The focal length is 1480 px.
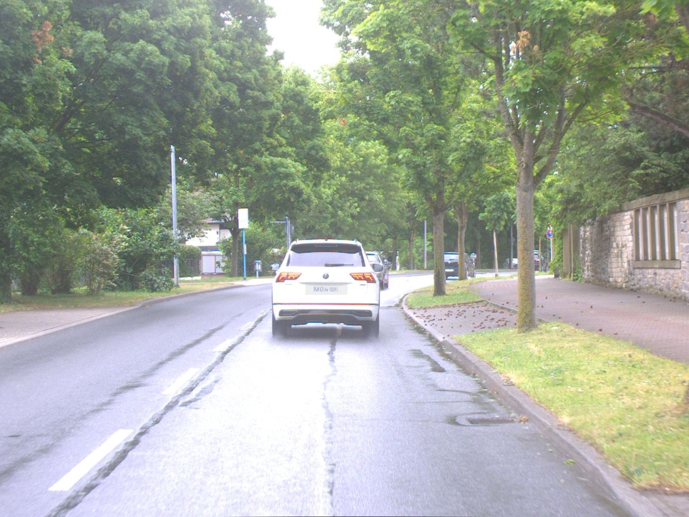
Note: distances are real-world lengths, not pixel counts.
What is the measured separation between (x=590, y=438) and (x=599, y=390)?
3.17 m

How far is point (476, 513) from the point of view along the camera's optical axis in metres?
8.70

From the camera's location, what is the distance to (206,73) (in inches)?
1455

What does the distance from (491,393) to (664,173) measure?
22.2 meters

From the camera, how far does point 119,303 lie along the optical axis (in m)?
36.8

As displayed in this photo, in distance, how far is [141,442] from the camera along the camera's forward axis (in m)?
11.6

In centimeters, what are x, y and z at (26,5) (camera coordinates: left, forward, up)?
(550, 2544, 433)

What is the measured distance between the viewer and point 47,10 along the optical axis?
26147 mm

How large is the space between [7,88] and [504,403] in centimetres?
1537

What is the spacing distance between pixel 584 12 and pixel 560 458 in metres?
8.12

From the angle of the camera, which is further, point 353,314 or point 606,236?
point 606,236

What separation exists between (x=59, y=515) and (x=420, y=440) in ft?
13.3

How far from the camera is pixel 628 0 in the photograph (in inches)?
785

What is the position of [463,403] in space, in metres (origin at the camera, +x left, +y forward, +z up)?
(-1.19, 14.73, -1.43)

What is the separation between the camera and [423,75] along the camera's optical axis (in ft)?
136

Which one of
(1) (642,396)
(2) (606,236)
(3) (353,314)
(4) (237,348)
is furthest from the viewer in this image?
(2) (606,236)

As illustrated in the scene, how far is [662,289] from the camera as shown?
33843mm

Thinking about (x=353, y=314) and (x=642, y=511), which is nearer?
(x=642, y=511)

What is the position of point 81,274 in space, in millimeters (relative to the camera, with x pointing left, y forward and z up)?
(7801, 43786, -480)

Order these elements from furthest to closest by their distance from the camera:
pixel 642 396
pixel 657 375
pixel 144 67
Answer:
pixel 144 67, pixel 657 375, pixel 642 396

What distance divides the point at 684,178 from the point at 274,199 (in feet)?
126

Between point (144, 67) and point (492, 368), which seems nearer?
point (492, 368)

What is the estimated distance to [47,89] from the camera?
26192 millimetres
